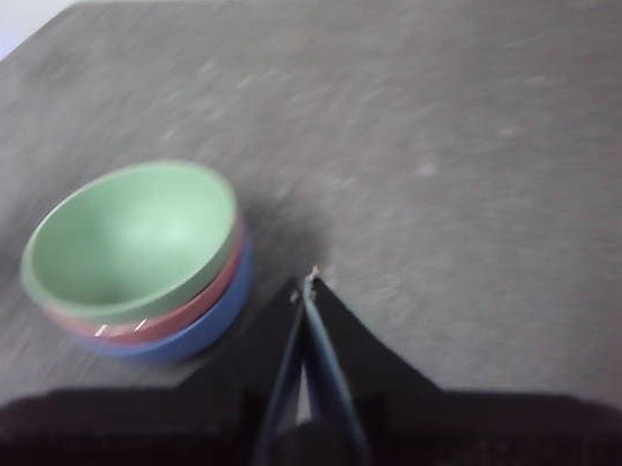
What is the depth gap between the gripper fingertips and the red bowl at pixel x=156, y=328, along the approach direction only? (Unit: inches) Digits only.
6.6
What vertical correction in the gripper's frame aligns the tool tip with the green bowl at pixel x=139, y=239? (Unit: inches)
down 5.3
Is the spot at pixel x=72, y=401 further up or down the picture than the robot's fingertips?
down
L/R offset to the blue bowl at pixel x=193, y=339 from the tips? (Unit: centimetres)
left 7.9
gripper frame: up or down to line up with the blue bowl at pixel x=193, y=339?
down
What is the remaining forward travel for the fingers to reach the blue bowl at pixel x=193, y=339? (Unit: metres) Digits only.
0.190
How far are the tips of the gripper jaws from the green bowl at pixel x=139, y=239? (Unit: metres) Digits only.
0.357
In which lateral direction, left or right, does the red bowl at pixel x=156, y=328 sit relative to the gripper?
left
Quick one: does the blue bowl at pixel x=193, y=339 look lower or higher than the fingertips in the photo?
lower
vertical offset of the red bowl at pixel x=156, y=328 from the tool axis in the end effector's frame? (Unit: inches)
down 5.3
